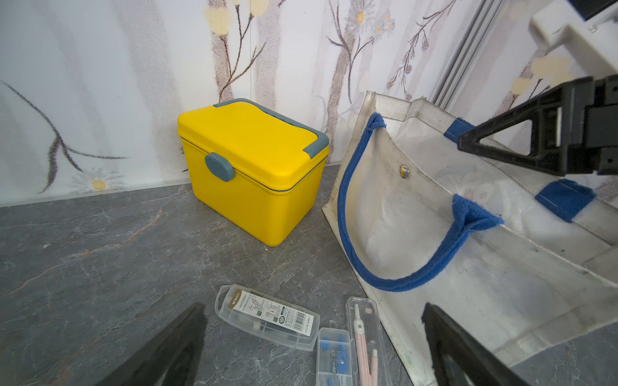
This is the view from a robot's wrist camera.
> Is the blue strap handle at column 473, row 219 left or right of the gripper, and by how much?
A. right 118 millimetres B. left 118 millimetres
A
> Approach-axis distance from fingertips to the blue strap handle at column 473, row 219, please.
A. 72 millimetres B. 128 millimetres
A
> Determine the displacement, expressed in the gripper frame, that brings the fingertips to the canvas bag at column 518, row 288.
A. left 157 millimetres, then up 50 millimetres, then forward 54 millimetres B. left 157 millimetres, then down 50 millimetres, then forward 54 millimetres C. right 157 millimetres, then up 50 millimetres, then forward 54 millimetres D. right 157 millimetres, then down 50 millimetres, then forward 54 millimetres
D
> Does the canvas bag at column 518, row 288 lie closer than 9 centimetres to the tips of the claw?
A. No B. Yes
A
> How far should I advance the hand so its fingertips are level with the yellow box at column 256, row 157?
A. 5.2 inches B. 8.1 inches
B
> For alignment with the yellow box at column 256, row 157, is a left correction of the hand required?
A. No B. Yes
B
